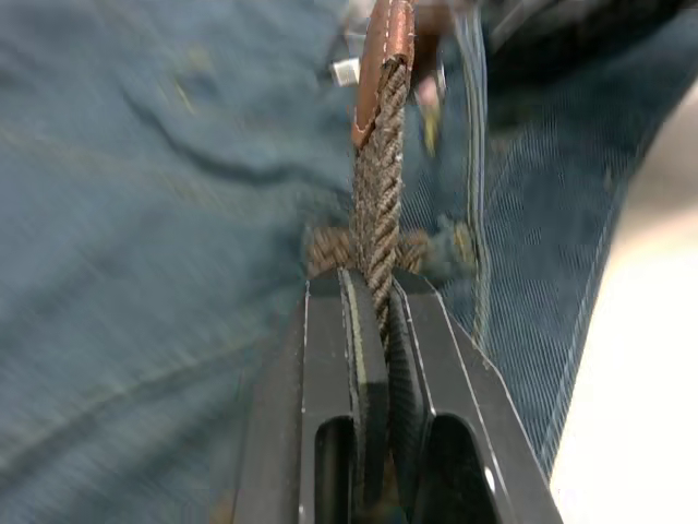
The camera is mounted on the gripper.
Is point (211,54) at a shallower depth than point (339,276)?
no

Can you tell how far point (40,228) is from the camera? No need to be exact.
about 18 cm

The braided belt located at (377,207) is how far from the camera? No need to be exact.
about 8 cm

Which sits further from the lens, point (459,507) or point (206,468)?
point (206,468)

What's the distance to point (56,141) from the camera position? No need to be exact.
about 21 cm

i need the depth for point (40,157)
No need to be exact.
about 21 cm

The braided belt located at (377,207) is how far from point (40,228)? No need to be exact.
about 17 cm

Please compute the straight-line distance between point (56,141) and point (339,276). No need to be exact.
about 20 cm

